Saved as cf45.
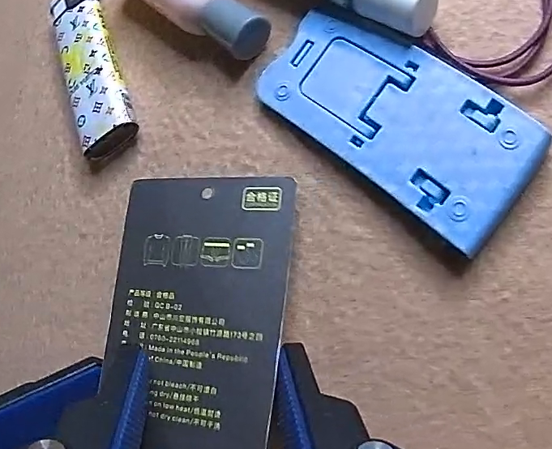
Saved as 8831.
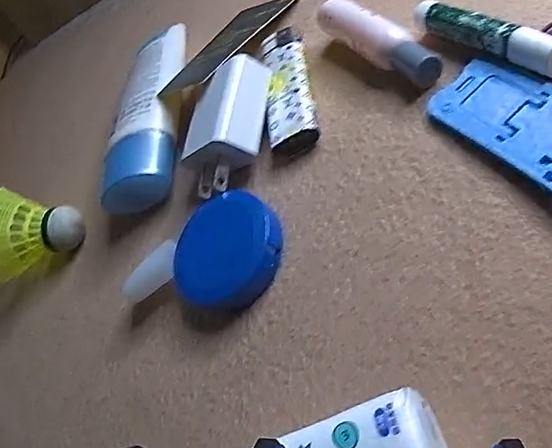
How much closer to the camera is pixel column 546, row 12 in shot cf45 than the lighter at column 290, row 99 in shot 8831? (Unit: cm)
10.8

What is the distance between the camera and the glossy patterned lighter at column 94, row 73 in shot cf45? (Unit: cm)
16.0

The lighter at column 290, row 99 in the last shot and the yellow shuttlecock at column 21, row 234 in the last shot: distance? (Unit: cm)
18.3

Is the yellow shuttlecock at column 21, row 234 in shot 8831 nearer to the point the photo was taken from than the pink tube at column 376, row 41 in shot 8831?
No.

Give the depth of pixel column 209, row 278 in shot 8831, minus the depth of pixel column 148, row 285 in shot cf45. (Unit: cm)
6.6

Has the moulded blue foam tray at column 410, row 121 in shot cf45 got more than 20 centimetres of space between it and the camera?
No.

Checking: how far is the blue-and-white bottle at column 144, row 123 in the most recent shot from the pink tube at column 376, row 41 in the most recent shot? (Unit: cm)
12.4

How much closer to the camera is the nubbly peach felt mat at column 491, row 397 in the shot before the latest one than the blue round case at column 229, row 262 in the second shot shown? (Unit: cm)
8.5

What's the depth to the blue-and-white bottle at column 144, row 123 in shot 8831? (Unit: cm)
25.5

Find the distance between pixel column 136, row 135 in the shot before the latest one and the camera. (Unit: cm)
16.1

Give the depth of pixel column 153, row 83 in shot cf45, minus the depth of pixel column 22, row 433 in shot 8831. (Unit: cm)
-10.0

